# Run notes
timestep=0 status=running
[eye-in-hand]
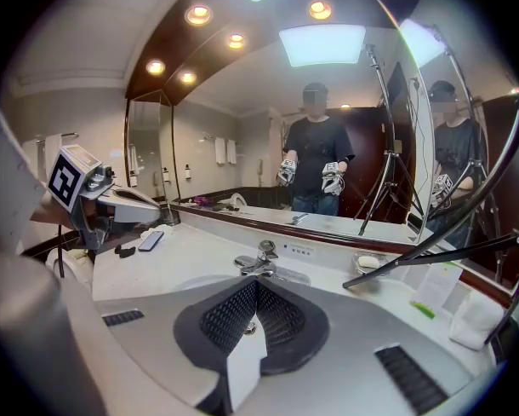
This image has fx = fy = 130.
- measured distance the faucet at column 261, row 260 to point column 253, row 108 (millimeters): 2189
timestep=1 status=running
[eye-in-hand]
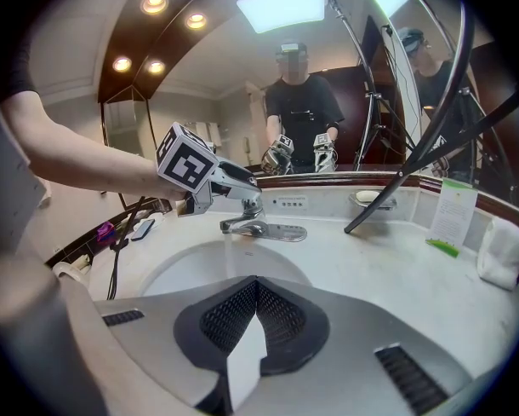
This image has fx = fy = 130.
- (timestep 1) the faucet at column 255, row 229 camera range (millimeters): 351
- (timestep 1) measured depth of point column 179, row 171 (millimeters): 158
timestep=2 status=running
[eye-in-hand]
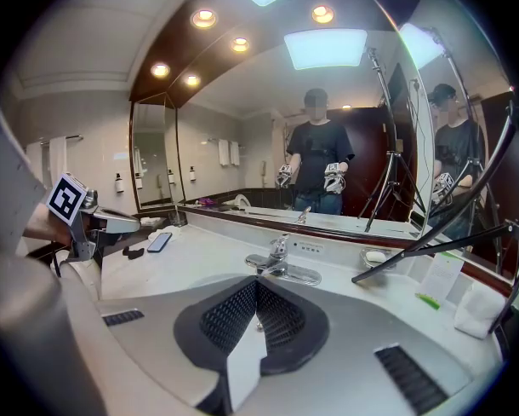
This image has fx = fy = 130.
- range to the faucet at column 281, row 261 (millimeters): 358
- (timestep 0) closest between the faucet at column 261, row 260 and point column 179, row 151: faucet at column 261, row 260
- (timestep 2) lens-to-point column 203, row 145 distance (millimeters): 1466
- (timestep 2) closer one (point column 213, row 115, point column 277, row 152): point column 213, row 115
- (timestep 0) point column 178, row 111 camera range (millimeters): 1118
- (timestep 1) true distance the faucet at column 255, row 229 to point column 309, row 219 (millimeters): 167
